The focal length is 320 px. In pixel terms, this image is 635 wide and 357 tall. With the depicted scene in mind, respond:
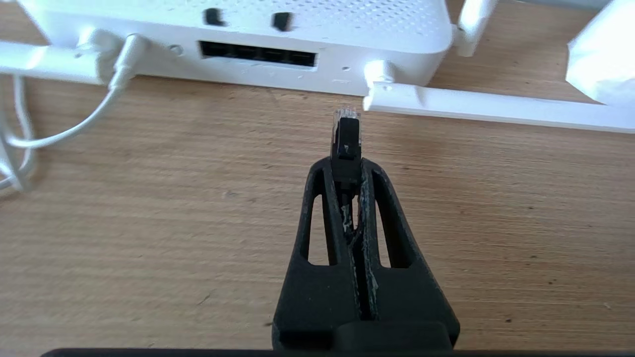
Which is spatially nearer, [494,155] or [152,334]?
[152,334]

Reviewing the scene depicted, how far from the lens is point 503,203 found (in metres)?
0.16

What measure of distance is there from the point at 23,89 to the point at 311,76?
13.7 cm

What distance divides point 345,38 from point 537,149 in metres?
0.12

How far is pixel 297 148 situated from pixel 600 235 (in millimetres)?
153

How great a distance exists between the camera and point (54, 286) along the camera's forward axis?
4.69 inches

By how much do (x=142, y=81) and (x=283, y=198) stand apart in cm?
9.7

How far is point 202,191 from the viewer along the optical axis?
5.55 inches

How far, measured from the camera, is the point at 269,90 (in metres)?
0.17

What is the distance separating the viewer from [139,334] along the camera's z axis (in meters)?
0.11

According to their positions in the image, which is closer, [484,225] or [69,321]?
[69,321]

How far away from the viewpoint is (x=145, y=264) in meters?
0.13

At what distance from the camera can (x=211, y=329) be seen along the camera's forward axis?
11.8 cm

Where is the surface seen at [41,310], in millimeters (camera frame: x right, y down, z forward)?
(-100, 47, 115)

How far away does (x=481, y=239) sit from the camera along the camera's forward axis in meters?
0.15

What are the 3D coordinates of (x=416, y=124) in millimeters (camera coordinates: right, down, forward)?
(52, -31, 171)

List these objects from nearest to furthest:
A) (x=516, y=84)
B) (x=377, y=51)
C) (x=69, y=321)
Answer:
(x=69, y=321)
(x=377, y=51)
(x=516, y=84)

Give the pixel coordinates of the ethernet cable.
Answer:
(346, 137)
